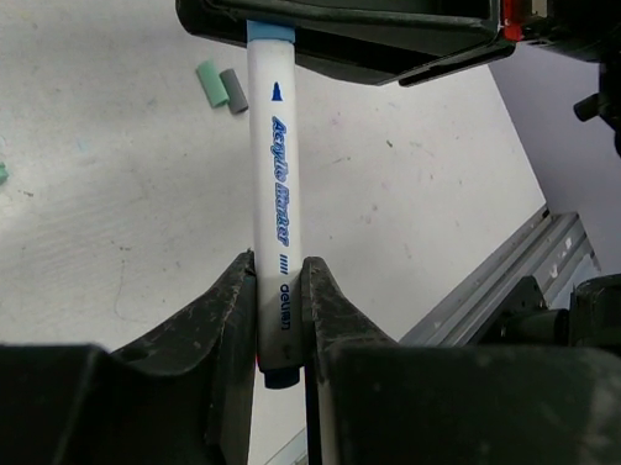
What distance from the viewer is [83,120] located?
0.27 meters

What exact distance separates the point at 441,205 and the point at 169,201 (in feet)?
0.95

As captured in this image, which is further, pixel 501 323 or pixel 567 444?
pixel 501 323

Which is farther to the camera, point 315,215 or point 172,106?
point 315,215

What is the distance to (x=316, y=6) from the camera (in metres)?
0.12

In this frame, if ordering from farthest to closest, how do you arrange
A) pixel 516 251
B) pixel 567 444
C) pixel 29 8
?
1. pixel 516 251
2. pixel 29 8
3. pixel 567 444

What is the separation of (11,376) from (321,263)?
107 millimetres

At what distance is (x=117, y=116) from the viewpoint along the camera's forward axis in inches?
11.29

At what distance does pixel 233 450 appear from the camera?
90mm

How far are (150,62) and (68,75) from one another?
55 mm

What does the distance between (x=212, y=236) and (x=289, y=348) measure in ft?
0.65

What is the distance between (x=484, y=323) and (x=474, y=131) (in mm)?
225

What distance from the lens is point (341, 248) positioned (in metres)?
0.38

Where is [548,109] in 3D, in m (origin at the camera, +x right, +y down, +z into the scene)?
(0.323, -0.168, 0.654)

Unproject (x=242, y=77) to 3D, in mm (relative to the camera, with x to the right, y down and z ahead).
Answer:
(-51, -117, 359)

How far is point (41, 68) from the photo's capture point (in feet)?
0.86

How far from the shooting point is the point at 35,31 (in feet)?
0.87

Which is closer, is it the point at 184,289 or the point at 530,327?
the point at 184,289

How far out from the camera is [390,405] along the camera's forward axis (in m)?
0.03

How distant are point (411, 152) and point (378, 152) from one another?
0.05 metres

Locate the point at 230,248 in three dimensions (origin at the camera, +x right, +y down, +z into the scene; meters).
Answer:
(-0.053, 0.010, 0.318)

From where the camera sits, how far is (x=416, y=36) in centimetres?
13.0

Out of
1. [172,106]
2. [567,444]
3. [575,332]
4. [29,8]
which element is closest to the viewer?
[567,444]
